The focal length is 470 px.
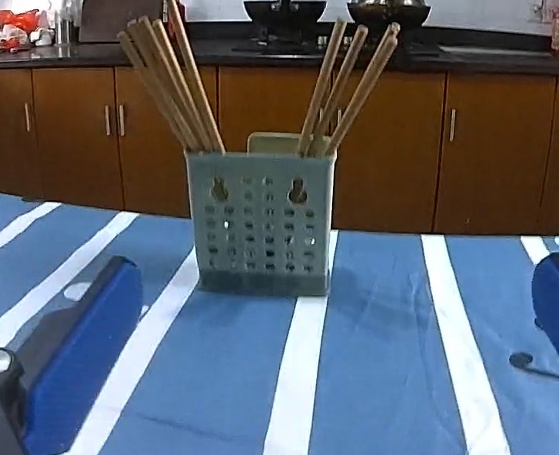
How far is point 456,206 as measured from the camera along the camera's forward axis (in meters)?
1.62

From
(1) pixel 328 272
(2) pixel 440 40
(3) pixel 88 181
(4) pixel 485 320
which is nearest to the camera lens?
(4) pixel 485 320

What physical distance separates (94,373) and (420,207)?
1.63 metres

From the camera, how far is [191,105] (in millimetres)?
373

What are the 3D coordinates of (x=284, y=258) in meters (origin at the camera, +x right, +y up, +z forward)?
(0.005, -0.029, 0.448)

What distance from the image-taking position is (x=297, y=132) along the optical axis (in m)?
1.56

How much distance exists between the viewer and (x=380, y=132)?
152.8 centimetres

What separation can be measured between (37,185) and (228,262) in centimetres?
162.4

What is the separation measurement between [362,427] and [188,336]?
6.74 inches

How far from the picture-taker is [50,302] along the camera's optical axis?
1.406 feet

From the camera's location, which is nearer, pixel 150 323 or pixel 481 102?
pixel 150 323

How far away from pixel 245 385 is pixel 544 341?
0.849ft

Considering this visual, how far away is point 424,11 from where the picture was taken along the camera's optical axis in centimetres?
154.7

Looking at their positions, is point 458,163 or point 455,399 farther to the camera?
point 458,163

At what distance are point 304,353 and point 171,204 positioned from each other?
141.1 cm

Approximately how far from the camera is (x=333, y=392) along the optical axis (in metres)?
0.34

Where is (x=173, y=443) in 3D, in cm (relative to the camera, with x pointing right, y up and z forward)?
(-7.4, -14.9, 29.2)

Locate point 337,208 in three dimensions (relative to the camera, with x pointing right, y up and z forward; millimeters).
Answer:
(203, 67, 1662)

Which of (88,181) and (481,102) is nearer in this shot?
(481,102)

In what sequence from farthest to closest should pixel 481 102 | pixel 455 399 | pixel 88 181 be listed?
pixel 88 181, pixel 481 102, pixel 455 399

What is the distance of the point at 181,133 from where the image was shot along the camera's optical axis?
396 mm

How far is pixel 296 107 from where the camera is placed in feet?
5.00

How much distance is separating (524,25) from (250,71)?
4.340 ft
